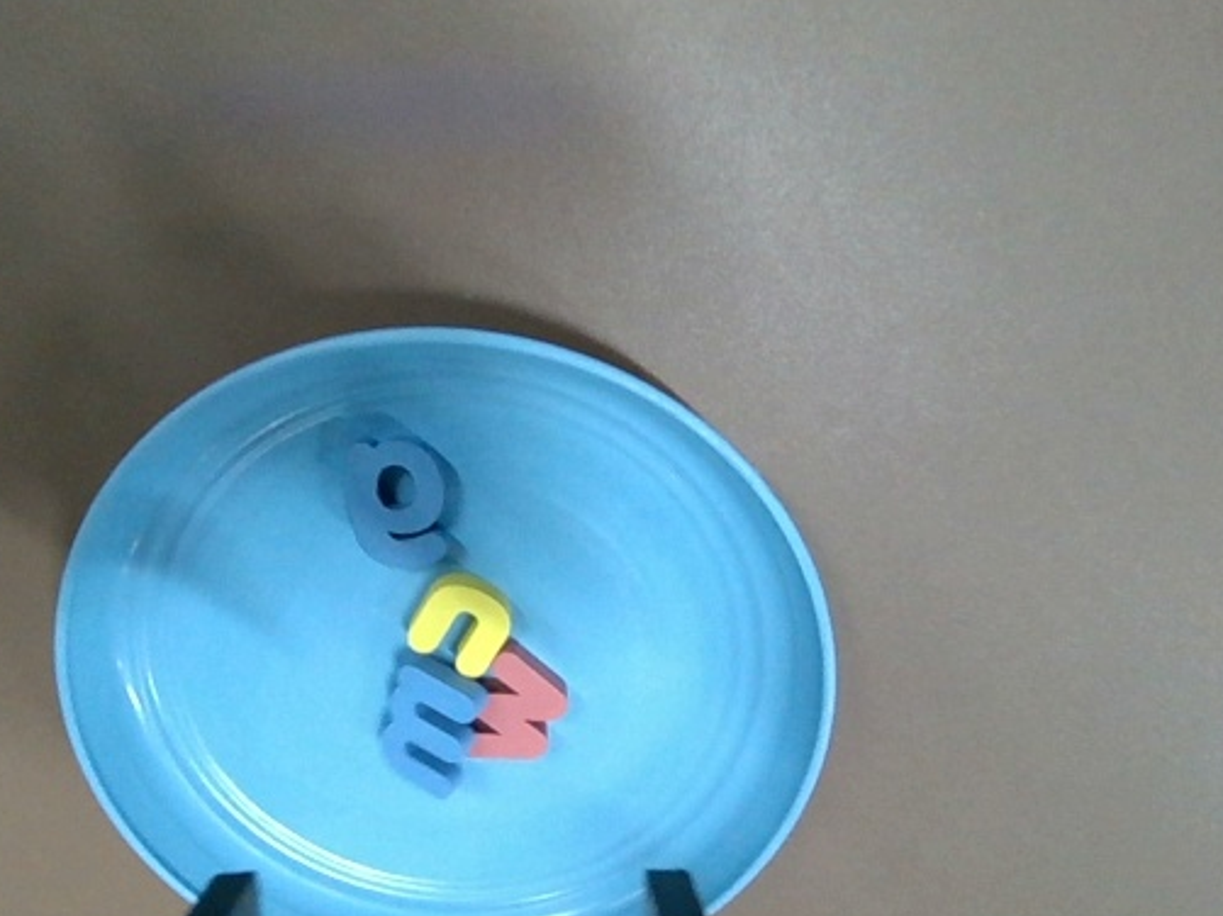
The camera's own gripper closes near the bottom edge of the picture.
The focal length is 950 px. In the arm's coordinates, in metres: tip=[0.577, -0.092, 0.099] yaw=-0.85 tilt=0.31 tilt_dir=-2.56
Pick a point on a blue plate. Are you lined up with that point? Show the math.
Blue plate: at (230, 632)
Where the gripper would land: (483, 650)
Offset right in the picture ≈ -0.069 m
Offset up in the picture ≈ 0.002 m
Picture right, in the arm's axes = (cos(yaw), sin(yaw)) = (cos(-0.85), sin(-0.85)) = (0.660, -0.751)
Picture up, in the arm's axes = (-sin(yaw), cos(yaw)) = (0.751, 0.660)
Move = offset right × picture right + offset up × picture up = -0.069 × (0.660, -0.751) + 0.002 × (0.751, 0.660) = (-0.044, 0.053) m
Goal = tip + move = (0.577, -0.092) + (-0.044, 0.053) = (0.533, -0.039) m
Distance to move = √((-0.044)² + 0.053²) = 0.069 m
Lined up (within 0.02 m)? 0.069 ≥ 0.02, so no
